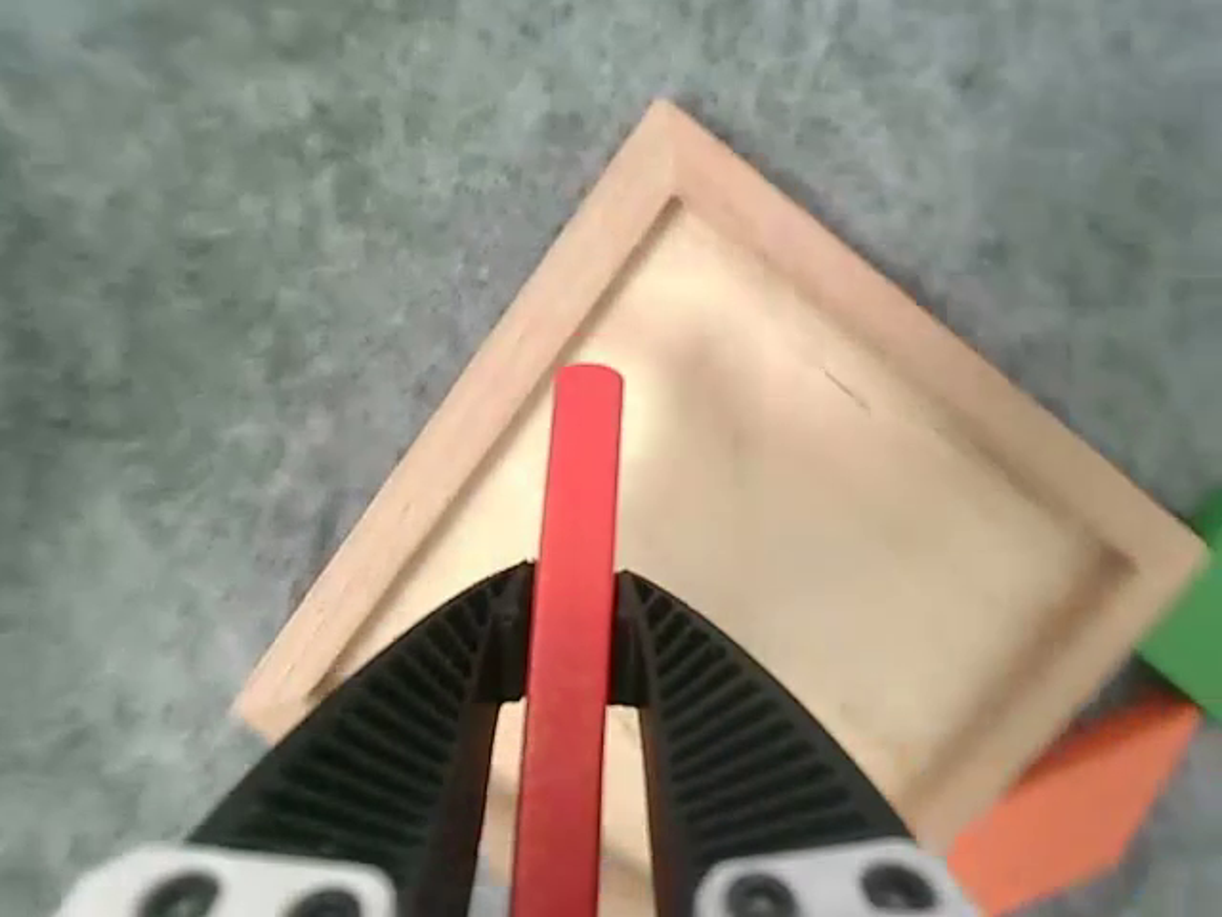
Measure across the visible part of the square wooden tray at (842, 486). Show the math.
Real size ≈ 12.6 cm
Opposite edges: (445, 402), (987, 803)
Apparent size = √((987 − 445)² + (803 − 402)²) = 674 px
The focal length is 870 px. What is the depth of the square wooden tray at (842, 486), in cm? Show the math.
Distance from the camera = focal length × real size ÷ apparent size = 870 × 12.6 ÷ 674 = 16.3 cm
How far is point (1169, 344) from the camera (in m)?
0.158
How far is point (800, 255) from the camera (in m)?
0.142
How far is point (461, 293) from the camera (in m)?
0.148
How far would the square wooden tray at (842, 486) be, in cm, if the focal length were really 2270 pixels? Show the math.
Distance from the camera = focal length × real size ÷ apparent size = 2270 × 12.6 ÷ 674 = 42.4 cm
